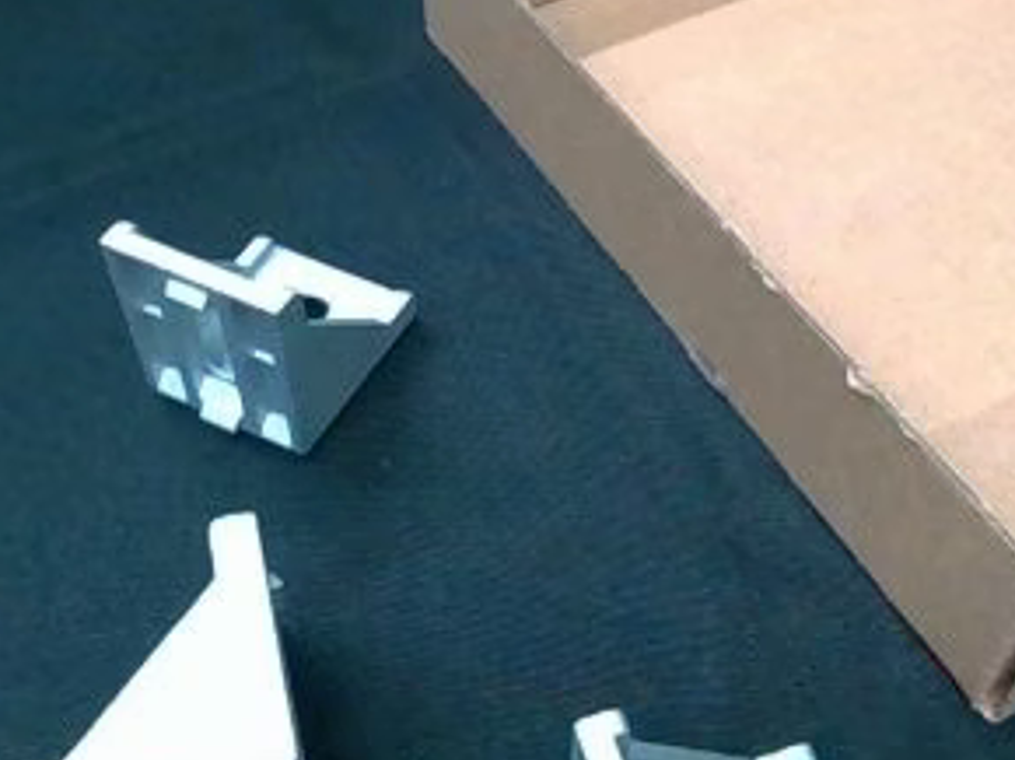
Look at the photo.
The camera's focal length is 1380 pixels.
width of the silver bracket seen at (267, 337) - 0.05 meters
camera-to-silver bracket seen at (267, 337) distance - 0.22 meters
